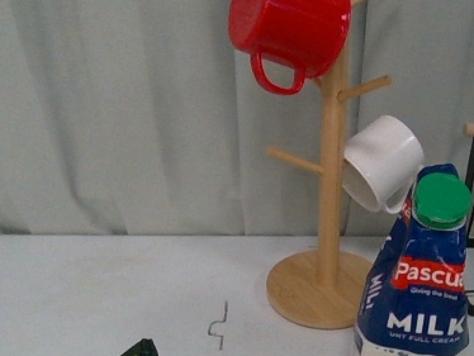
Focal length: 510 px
Input: If this photo were cropped to just its right half, would most of the green cap at [441, 194] survive the crop?
[A] yes
[B] no
Output: [A] yes
Input: Would the green cap at [441, 194] survive a crop that discards the left half of the image?
[A] yes
[B] no
Output: [A] yes
Input: A curtain is lowered over the photo from its top edge. Which of the cup at [289, 15] or the green cap at [441, 194] gets covered first?
[A] the cup
[B] the green cap
Output: [A] the cup
